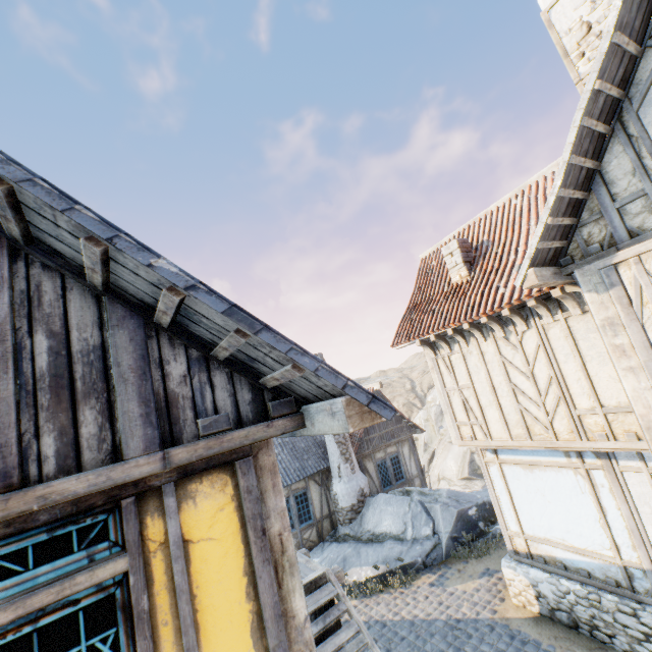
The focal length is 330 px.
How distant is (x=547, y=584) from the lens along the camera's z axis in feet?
24.4

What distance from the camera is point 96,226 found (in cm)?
179

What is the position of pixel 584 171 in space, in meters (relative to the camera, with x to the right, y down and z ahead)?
(3.66, -2.19, 4.62)

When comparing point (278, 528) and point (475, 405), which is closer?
point (278, 528)

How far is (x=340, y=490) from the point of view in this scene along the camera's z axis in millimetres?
13922

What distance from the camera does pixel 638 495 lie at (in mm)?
6004

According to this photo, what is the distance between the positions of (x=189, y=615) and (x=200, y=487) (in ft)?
2.54

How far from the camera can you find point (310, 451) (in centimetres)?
1521

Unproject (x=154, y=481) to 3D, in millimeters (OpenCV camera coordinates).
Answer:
(-1210, 1096, 2299)

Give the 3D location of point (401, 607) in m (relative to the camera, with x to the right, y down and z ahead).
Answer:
(2.12, 7.86, 9.09)

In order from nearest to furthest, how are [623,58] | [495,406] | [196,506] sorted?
[196,506]
[623,58]
[495,406]

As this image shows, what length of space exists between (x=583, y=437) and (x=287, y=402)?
632 cm

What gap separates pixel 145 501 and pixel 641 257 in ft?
20.2

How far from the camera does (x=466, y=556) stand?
10500 mm

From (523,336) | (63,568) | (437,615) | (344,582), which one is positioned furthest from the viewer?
(344,582)

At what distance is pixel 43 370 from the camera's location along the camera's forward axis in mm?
2008

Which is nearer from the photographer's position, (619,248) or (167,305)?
(167,305)

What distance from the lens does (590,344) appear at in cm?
588

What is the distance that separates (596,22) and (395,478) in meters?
16.7

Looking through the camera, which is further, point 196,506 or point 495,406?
point 495,406

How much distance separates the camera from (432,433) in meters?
43.0

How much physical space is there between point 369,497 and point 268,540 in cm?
1284

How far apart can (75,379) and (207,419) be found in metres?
0.86
